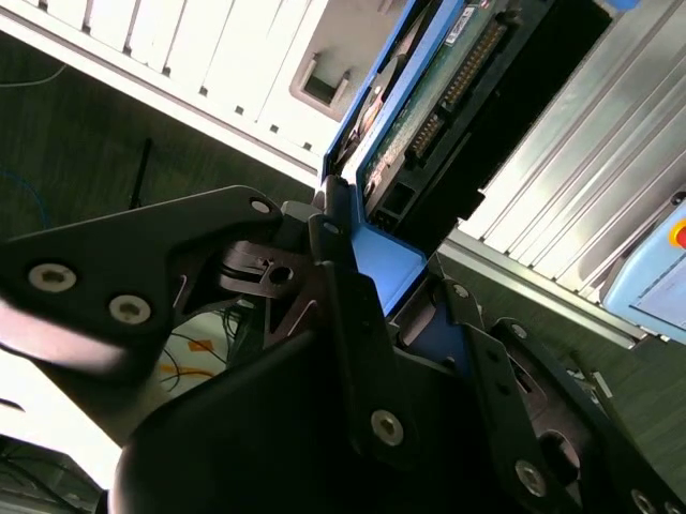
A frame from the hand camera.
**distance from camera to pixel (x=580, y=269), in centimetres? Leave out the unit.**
53.9

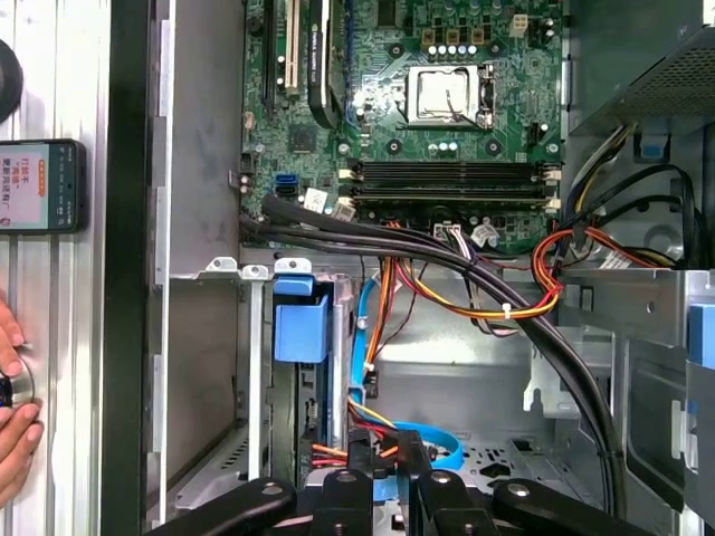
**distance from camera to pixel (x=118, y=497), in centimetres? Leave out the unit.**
19.3

